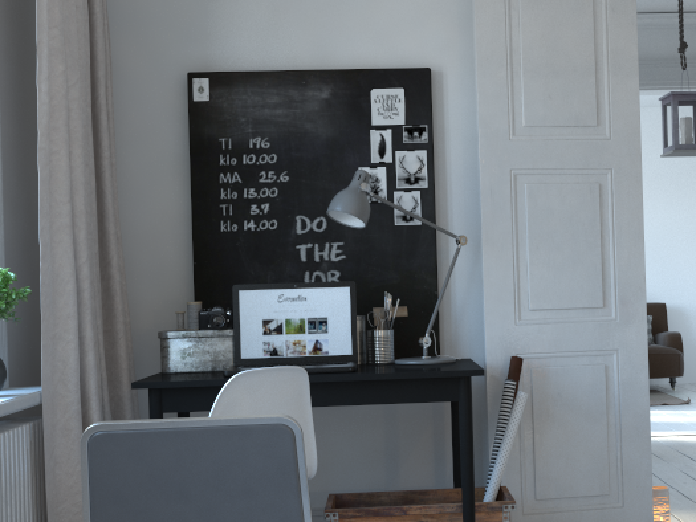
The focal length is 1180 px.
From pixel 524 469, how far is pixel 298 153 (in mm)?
1518

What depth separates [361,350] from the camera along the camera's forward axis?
14.6 feet

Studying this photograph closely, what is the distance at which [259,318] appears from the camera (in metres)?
4.32

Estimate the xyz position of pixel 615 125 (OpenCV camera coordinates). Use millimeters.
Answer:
(1059, -539, 4587)

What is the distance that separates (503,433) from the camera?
170 inches

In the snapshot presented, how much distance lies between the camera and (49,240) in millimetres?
3893

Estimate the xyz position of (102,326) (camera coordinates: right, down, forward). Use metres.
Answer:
(-0.87, 0.24, 4.31)

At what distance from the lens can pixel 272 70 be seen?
15.3 ft

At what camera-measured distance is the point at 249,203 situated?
15.3 ft

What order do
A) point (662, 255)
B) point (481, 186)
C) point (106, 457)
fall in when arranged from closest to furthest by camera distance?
point (106, 457), point (481, 186), point (662, 255)

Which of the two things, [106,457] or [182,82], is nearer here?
[106,457]

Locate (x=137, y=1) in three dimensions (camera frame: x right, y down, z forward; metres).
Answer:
(-0.82, -1.02, 4.75)

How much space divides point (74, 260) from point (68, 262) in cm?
8

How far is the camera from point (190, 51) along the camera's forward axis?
4.74m

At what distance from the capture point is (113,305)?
439 centimetres

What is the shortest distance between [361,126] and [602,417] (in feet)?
4.89

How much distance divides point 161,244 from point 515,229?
139 centimetres

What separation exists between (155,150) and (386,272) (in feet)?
3.36

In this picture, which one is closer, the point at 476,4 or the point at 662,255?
the point at 476,4

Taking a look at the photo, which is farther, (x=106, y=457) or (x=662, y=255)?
(x=662, y=255)

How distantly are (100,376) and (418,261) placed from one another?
128 centimetres

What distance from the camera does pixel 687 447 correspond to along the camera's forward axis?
7102 mm

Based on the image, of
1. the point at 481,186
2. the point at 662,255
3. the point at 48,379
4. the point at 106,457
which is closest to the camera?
the point at 106,457
